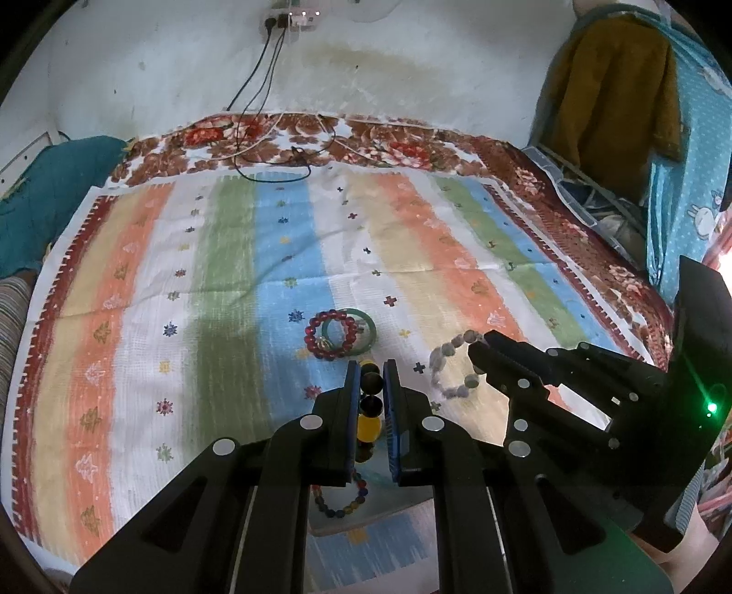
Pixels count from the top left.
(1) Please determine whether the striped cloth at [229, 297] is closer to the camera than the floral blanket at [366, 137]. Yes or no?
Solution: Yes.
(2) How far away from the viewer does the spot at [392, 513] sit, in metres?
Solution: 0.23 metres.
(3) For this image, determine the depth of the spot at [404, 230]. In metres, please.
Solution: 0.57 metres.
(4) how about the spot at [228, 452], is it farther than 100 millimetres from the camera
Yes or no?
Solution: No.
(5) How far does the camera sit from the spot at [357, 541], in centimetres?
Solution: 20 centimetres.
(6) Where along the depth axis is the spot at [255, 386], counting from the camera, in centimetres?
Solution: 30 centimetres.
